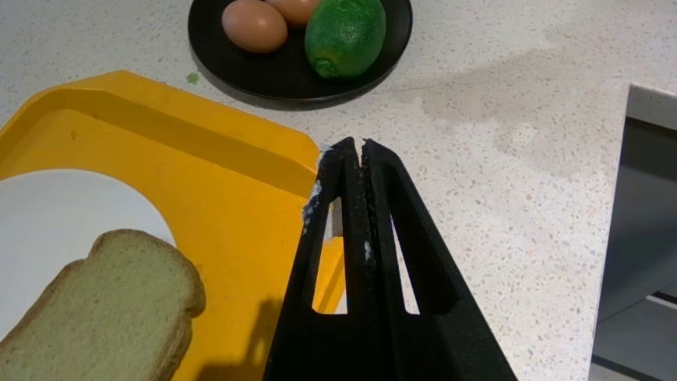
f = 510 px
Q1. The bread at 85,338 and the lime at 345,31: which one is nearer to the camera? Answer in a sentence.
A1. Between the bread at 85,338 and the lime at 345,31, the one more in the foreground is the bread.

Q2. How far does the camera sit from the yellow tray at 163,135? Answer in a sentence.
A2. The picture puts the yellow tray at 163,135 at a depth of 39.5 cm.

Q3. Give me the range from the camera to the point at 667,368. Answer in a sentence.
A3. The estimated depth of the point at 667,368 from the camera is 101.0 cm.

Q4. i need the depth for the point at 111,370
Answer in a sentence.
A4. The camera sees the point at 111,370 at a depth of 29.1 cm.

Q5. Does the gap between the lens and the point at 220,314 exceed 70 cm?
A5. Nope.

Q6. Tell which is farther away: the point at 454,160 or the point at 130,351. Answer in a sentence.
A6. Ranking the point at 454,160 and the point at 130,351 by depth, the farther comes out as the point at 454,160.

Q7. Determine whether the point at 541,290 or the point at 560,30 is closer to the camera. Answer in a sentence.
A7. Of the point at 541,290 and the point at 560,30, the one in front from the camera's view is the point at 541,290.

